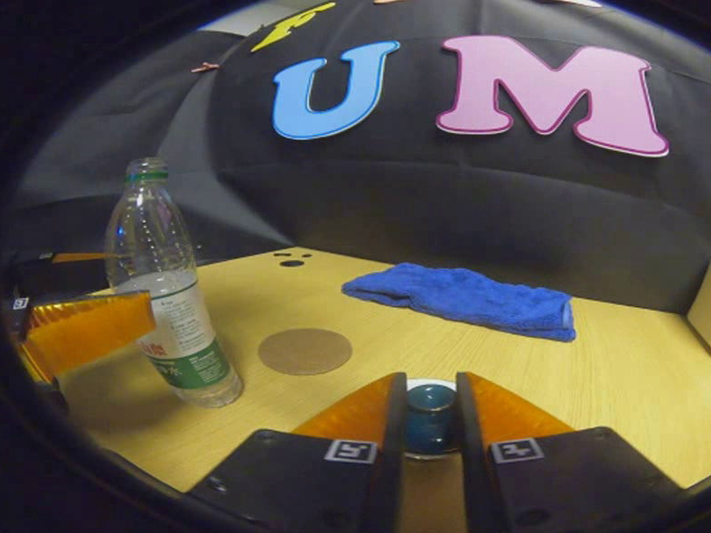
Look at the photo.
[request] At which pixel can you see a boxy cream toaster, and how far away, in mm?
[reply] I don't see a boxy cream toaster.
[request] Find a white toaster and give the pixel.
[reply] I'd need a view that shows the white toaster, and this one doesn't.
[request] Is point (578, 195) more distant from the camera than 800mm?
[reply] no
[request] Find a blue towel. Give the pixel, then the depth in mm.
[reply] (473, 300), 412mm
